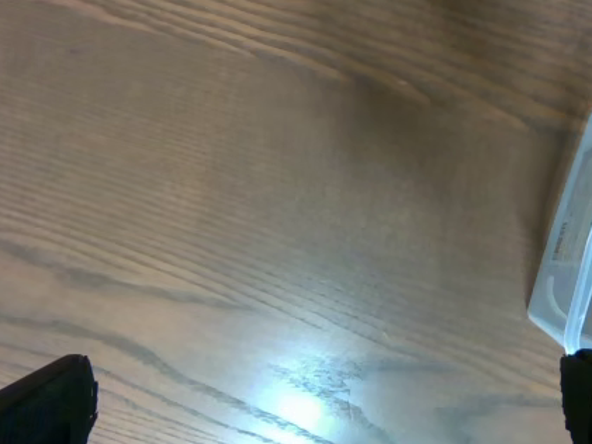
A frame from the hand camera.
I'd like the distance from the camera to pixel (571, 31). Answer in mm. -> 313
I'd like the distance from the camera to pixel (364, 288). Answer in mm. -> 330
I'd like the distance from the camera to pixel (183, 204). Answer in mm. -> 354
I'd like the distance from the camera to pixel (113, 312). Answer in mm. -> 359
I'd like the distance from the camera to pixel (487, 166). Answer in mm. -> 319
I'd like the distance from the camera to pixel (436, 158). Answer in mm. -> 325
